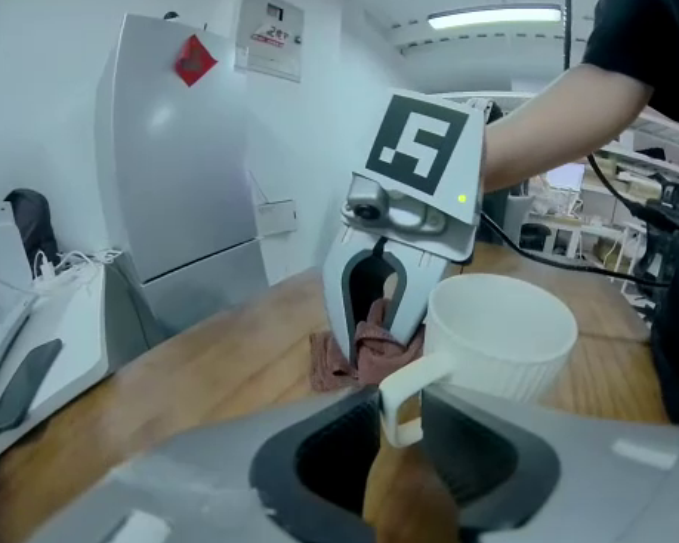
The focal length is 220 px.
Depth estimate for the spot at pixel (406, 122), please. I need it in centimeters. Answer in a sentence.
The spot at pixel (406, 122) is at a depth of 11.1 cm.
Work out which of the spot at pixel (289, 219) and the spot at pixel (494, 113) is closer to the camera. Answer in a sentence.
Between the spot at pixel (494, 113) and the spot at pixel (289, 219), the nearer to the camera turns out to be the spot at pixel (494, 113).
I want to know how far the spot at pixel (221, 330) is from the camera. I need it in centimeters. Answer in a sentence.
The spot at pixel (221, 330) lies at roughly 28.9 cm from the camera.
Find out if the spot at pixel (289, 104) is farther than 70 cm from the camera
Yes.
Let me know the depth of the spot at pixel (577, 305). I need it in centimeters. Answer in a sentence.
Looking through the camera, the spot at pixel (577, 305) is about 21.4 cm away.
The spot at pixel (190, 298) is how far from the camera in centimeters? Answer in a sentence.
The spot at pixel (190, 298) sits 79.6 cm from the camera.
